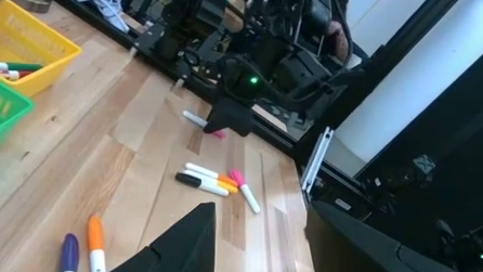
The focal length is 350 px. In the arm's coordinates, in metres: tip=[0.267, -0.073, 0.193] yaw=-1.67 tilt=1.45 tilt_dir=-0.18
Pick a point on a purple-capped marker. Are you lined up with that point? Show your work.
Purple-capped marker: at (70, 245)
Going straight down, the gripper lands: below the image
Gap right in the image: about -0.047 m
Gap up in the image: about 0.134 m
Image right, in the arm's axes = (cos(yaw), sin(yaw)) = (cos(-1.67), sin(-1.67)) = (-0.099, -0.995)
Image up, in the arm's axes = (-sin(yaw), cos(yaw)) = (0.995, -0.099)
Move = gap right * image right + gap up * image up = -0.047 * (-0.099, -0.995) + 0.134 * (0.995, -0.099) = (0.138, 0.033) m
Goal = tip + move = (0.267, -0.073) + (0.138, 0.033) = (0.405, -0.040) m
Distance to move = sqrt(0.138^2 + 0.033^2) = 0.142 m
Lined up (within 0.02 m)? 0.142 >= 0.02, so no
